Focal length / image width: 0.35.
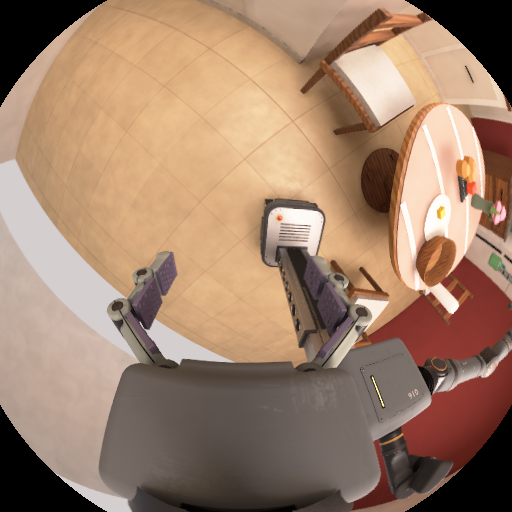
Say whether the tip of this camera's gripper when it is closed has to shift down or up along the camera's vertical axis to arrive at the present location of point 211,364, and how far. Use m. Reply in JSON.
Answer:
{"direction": "down", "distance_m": 0.028}

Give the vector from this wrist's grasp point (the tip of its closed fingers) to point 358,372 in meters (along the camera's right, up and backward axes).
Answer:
(0.235, -0.246, -0.145)

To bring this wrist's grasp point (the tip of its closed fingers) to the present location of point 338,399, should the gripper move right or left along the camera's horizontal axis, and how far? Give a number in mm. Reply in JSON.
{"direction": "right", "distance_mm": 35}

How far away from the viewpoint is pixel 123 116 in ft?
2.676

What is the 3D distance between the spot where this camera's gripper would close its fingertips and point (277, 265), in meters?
1.149

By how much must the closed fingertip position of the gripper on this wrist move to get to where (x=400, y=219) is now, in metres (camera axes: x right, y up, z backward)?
(0.632, 0.164, -0.440)

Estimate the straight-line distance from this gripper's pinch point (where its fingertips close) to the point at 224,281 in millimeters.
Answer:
1542

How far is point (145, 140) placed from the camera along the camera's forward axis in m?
0.963

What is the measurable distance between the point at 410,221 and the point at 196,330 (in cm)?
230.8

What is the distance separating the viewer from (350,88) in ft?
1.653

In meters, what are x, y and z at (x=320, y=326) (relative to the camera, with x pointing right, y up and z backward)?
(0.251, -0.275, -0.628)

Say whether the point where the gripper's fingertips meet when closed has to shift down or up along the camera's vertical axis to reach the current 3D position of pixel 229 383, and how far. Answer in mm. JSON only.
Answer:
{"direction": "down", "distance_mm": 28}

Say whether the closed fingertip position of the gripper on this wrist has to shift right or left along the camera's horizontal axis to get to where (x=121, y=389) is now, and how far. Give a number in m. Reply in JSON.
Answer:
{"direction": "left", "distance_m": 0.027}

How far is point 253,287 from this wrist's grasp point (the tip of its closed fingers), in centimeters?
157.8

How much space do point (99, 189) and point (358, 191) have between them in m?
2.268

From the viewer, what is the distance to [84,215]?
1.181m

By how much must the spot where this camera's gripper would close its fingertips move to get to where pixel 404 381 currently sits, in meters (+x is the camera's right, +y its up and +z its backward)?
(0.354, -0.282, -0.095)

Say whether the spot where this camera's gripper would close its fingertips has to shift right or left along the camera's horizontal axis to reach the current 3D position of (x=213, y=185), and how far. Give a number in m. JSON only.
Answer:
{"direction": "left", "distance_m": 0.296}

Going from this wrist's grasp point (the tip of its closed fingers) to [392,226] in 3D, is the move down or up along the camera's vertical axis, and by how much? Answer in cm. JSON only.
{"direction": "up", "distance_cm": 13.9}

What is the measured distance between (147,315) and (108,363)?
375.8 centimetres
